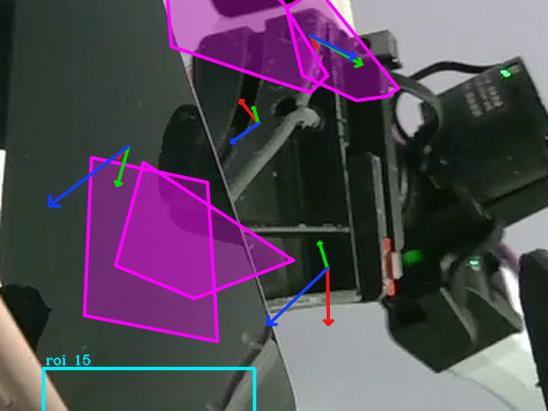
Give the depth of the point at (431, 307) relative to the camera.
307 mm.
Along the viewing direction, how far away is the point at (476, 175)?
272 mm.
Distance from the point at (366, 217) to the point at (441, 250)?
111 mm.
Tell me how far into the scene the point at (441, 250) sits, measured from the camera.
309 mm.
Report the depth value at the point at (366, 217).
212 mm.
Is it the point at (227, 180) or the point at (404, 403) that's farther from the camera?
The point at (404, 403).
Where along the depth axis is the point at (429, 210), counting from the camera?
310 mm.
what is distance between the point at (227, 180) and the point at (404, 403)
775 mm.
